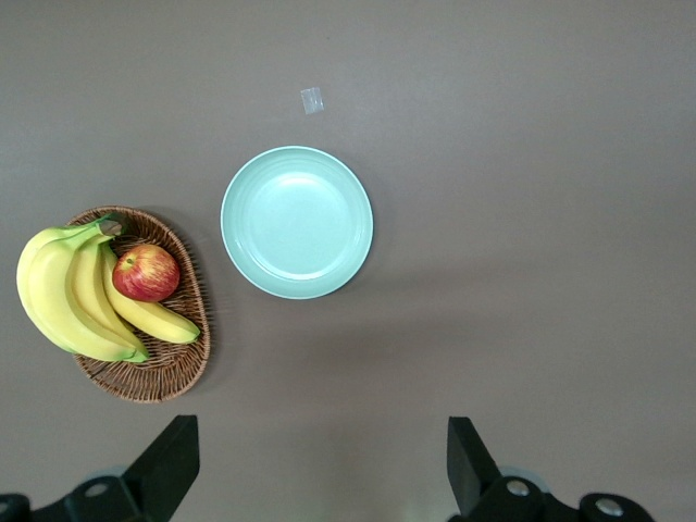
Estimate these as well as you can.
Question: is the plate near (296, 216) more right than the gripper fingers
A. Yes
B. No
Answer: B. No

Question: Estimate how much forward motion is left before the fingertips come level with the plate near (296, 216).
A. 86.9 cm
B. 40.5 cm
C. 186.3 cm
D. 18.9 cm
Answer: B. 40.5 cm

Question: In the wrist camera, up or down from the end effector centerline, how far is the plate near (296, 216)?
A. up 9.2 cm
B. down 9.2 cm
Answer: A. up 9.2 cm

